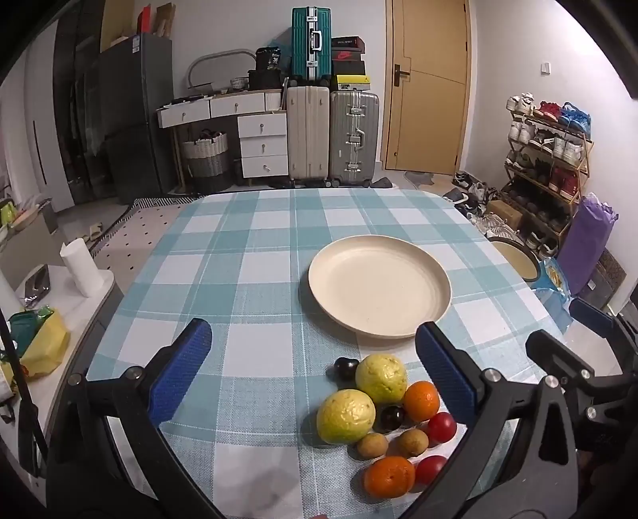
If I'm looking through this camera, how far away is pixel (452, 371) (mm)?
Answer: 70 mm
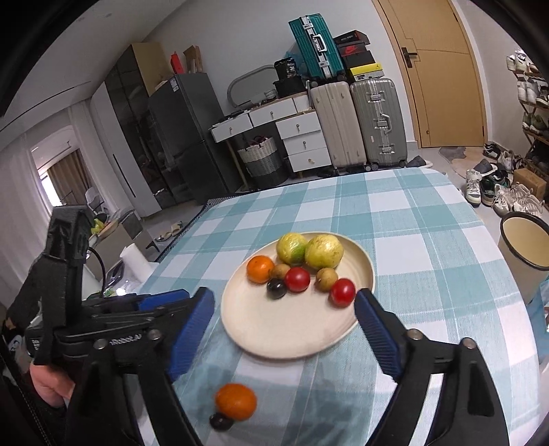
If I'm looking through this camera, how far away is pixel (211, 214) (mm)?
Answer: 614 mm
